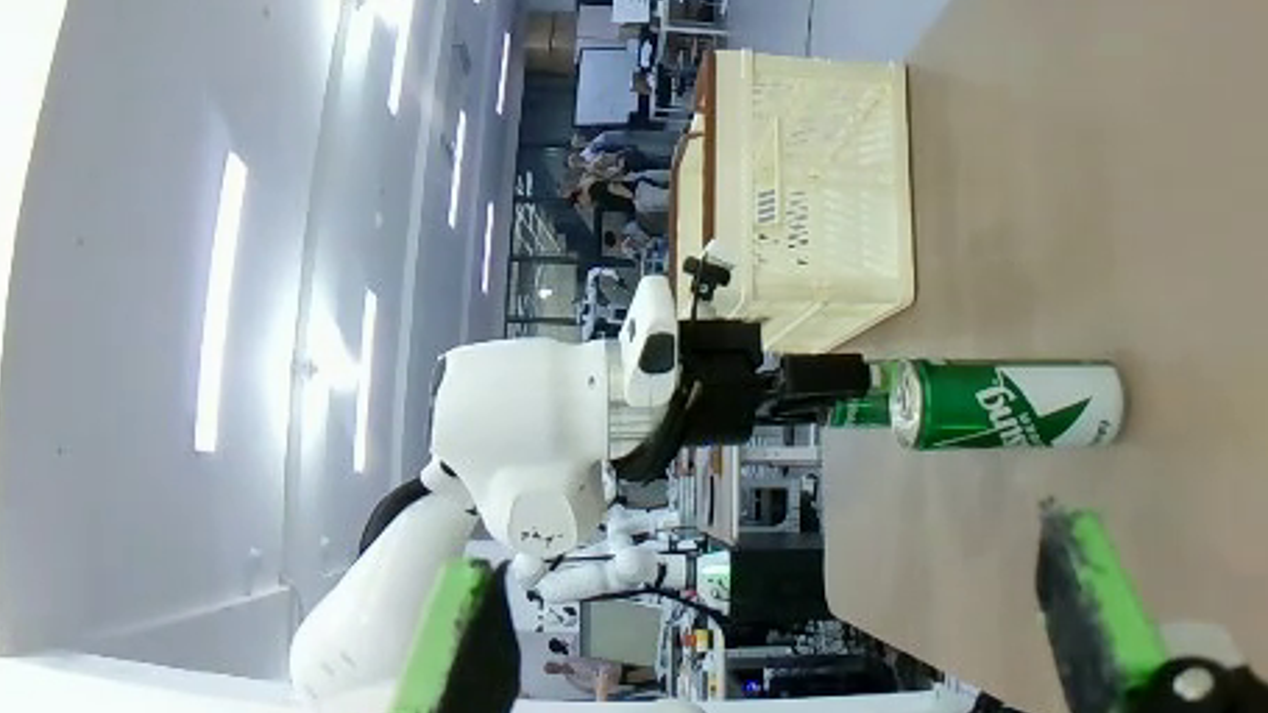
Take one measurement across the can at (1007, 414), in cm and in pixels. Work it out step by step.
Physical span ≈ 4.9 cm
Endpoints: (1007, 363), (1007, 447)
Span in pixels = 447 - 363 = 84 px
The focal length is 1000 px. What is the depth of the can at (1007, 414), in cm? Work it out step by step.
Depth = focal length · physical span / span in pixels = 1000 · 4.9 / 84 = 58.3 cm
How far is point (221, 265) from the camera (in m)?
2.886
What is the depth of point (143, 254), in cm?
239.7
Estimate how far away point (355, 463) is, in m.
4.188
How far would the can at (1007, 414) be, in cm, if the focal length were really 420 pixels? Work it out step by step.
Depth = focal length · physical span / span in pixels = 420 · 4.9 / 84 = 24.5 cm
